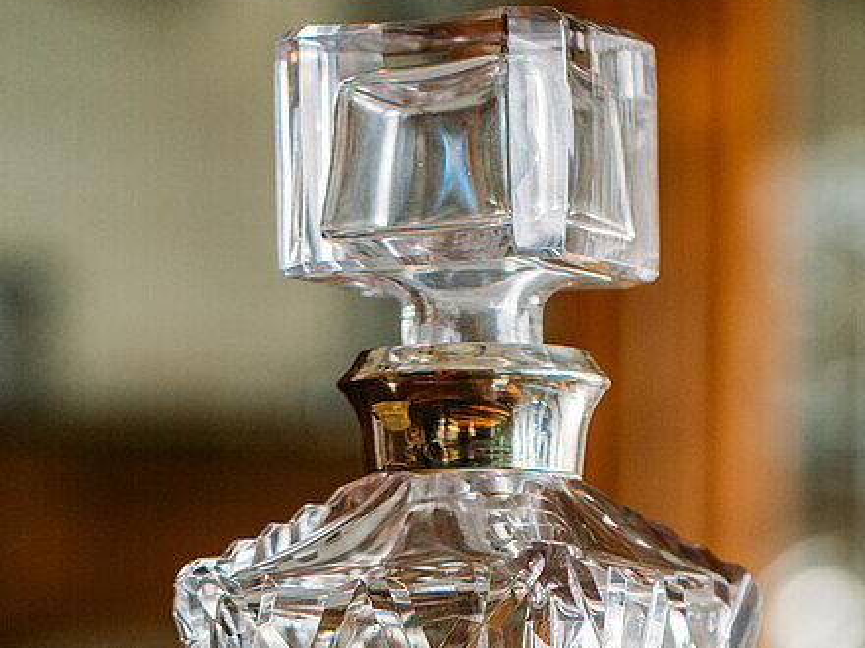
### How wide should I open the fingers to get around the decanter stopper seen at (468, 163) (centimeters)? A rough figure will do.
5 centimeters.

